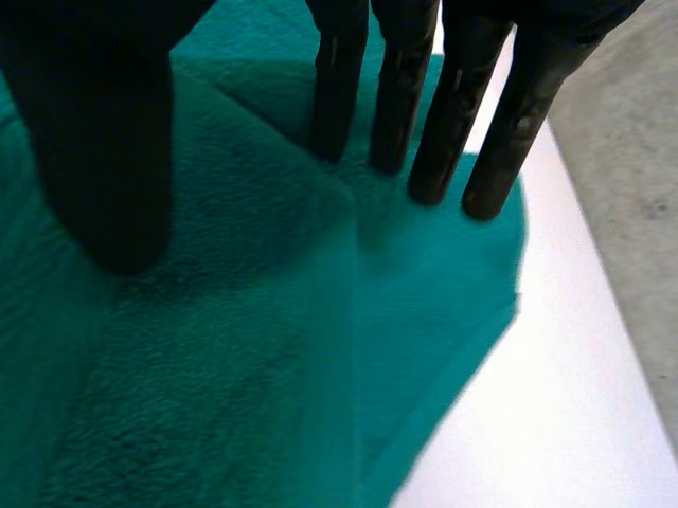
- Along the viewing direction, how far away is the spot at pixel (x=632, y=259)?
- 0.490 m
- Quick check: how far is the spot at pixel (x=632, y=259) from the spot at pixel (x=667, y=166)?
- 0.110 m
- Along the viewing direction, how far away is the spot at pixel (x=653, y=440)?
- 0.439 m
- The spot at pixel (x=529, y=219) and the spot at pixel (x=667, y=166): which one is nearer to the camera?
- the spot at pixel (x=529, y=219)
